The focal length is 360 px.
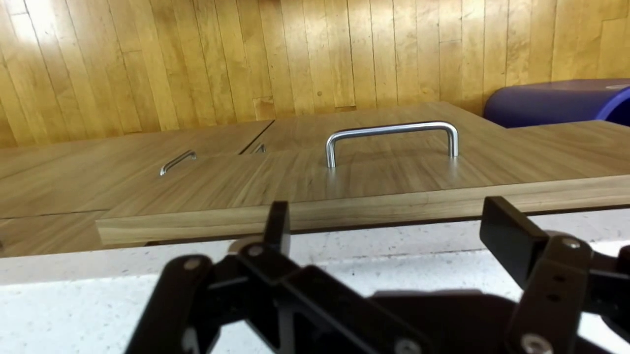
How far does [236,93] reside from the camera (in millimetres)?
995

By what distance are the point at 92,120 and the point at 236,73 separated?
0.452 meters

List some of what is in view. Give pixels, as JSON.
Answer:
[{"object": "handle", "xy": [392, 130]}]

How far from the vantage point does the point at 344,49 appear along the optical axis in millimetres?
938

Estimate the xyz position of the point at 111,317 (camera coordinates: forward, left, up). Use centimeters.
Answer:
(20.9, 11.9, -8.2)

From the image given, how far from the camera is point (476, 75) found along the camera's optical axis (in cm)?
93.4

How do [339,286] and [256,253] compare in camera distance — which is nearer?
[339,286]

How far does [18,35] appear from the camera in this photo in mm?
976

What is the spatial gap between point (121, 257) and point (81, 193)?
33.2 centimetres

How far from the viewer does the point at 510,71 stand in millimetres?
924

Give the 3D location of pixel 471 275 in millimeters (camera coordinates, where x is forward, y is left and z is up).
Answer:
(192, -82, -52)

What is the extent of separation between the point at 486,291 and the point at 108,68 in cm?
110.0

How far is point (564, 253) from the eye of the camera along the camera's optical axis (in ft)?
0.368

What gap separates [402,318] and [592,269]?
0.068 meters

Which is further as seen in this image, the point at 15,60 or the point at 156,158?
the point at 15,60

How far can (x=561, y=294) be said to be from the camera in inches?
3.45

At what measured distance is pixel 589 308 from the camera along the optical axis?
0.114 metres

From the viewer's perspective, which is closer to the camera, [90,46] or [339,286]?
[339,286]
